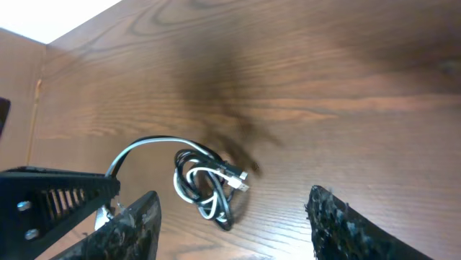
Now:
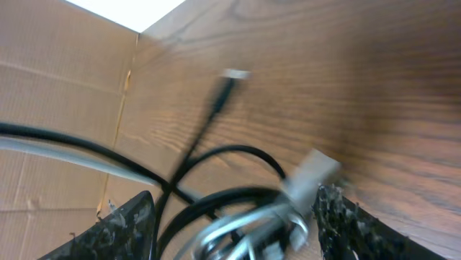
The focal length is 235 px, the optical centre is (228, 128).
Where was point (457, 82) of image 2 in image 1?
[232, 63]
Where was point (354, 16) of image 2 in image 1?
[197, 34]
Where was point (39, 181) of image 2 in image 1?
out of view
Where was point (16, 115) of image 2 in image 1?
out of view
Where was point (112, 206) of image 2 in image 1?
hidden
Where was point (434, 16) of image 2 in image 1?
[225, 35]
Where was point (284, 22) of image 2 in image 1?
[165, 36]
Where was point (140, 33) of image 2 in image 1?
[47, 44]
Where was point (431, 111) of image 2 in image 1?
[226, 77]
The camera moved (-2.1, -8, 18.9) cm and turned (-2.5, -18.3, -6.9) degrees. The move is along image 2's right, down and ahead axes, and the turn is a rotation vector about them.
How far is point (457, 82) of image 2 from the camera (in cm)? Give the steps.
In image 1: (232, 63)
Lens distortion: small
Without the rotation = (232, 63) rotated by (2.5, 18.3, 6.9) degrees = (320, 53)
Disparity in x = 320 - 457 = -137 px
Pixels from centre = 320 - 228 = 92 px
Depth = (focal length · move right - pixels from centre · move ahead) / disparity = (235 · (-2.1) - 92 · 18.9) / (-137) = (-493.5 - 1738.8) / (-137) = -2232.3 / (-137) = 16.3 cm
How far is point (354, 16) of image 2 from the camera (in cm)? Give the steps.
In image 1: (197, 34)
Lens distortion: small
Without the rotation = (197, 34) rotated by (2.5, 18.3, 6.9) degrees = (285, 22)
Disparity in x = 285 - 354 = -69 px
Pixels from centre = 285 - 228 = 57 px
Depth = (focal length · move right - pixels from centre · move ahead) / disparity = (235 · (-2.1) - 57 · 18.9) / (-69) = (-493.5 - 1077.3) / (-69) = -1570.8 / (-69) = 22.8 cm
